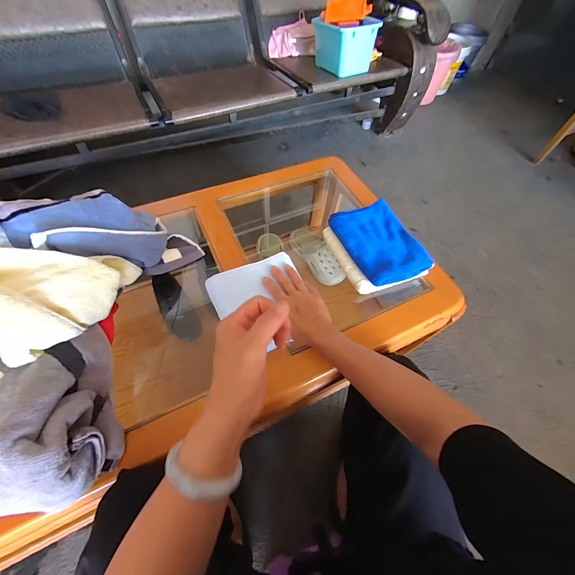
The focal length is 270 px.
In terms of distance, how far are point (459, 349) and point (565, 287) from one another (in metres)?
0.548

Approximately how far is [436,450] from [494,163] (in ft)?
4.869

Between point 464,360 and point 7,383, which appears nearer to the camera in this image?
point 7,383

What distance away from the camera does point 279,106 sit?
1.149 metres

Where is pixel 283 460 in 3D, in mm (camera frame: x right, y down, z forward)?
(-12, 486, 746)

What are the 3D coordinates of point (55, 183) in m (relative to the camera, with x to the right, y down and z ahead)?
(-0.917, -0.412, 1.049)

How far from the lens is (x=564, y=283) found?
1033 millimetres

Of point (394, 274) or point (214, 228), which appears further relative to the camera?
point (214, 228)

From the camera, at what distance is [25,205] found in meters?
0.396

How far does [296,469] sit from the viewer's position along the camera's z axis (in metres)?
0.740

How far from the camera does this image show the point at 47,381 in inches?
13.45

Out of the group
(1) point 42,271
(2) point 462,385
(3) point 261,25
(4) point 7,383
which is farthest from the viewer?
(3) point 261,25

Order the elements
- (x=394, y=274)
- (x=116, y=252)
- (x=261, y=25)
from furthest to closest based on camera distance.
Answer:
(x=261, y=25), (x=394, y=274), (x=116, y=252)

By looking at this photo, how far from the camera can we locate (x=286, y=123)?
1247 mm

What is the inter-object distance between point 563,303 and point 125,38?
2.086 m

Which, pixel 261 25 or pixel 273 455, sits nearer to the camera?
pixel 273 455

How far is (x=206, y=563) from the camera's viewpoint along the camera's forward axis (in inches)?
10.11

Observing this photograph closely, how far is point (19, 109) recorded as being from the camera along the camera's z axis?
2.927 feet

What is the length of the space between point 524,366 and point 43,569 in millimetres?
1433

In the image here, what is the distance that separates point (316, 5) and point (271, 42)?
27.6cm

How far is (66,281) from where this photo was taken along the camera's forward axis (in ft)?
1.192

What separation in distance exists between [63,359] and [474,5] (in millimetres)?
2967

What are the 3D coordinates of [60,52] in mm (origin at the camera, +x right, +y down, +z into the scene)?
(-901, -934, 1054)
